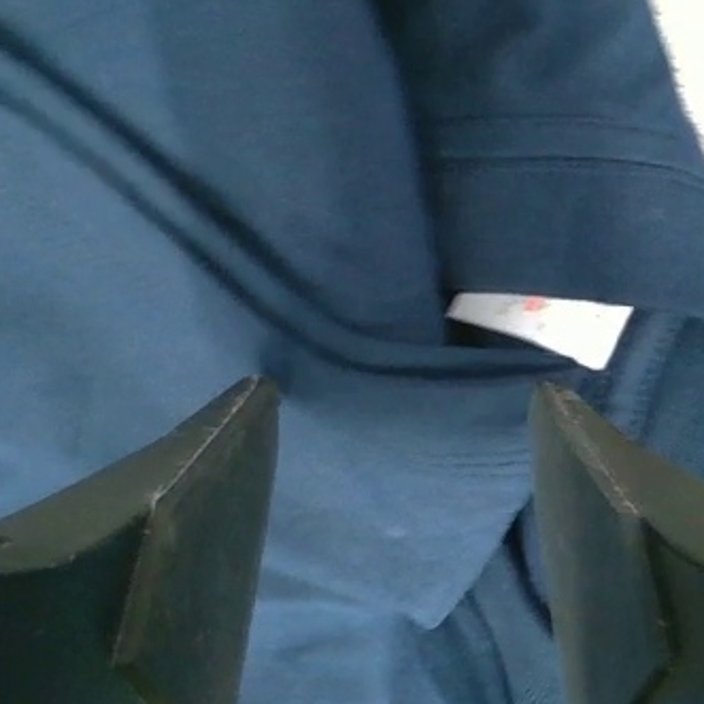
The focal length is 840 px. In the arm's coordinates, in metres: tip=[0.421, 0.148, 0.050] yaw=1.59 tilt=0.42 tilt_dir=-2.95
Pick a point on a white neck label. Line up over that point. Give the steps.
White neck label: pixel (579, 330)
Spot straight below the gripper: (404, 373)
Offset right in the picture ≈ 0.034 m
Offset up in the picture ≈ -0.001 m
Picture right, in the arm's axes = (cos(yaw), sin(yaw)) = (cos(1.59), sin(1.59)) = (-0.019, 1.000)
Picture up, in the arm's axes = (-sin(yaw), cos(yaw)) = (-1.000, -0.019)
Move = offset right × picture right + offset up × picture up = 0.034 × (-0.019, 1.000) + (-0.001) × (-1.000, -0.019) = (0.000, 0.034) m
Goal = tip + move = (0.421, 0.148) + (0.000, 0.034) = (0.421, 0.182) m
Length of the move = √(0.000² + 0.034²) = 0.034 m
Lined up already (within 0.02 m)? 0.034 ≥ 0.02, so no
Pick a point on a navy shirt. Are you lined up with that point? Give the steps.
Navy shirt: pixel (145, 96)
Spot straight below the gripper: (404, 373)
Offset right in the picture ≈ -0.046 m
Offset up in the picture ≈ 0.050 m
Picture right, in the arm's axes = (cos(yaw), sin(yaw)) = (cos(1.59), sin(1.59)) = (-0.019, 1.000)
Picture up, in the arm's axes = (-sin(yaw), cos(yaw)) = (-1.000, -0.019)
Move = offset right × picture right + offset up × picture up = -0.046 × (-0.019, 1.000) + 0.050 × (-1.000, -0.019) = (-0.049, -0.047) m
Goal = tip + move = (0.421, 0.148) + (-0.049, -0.047) = (0.372, 0.101) m
Length of the move = √((-0.049)² + (-0.047)²) = 0.068 m
Lined up (within 0.02 m)? 0.068 ≥ 0.02, so no
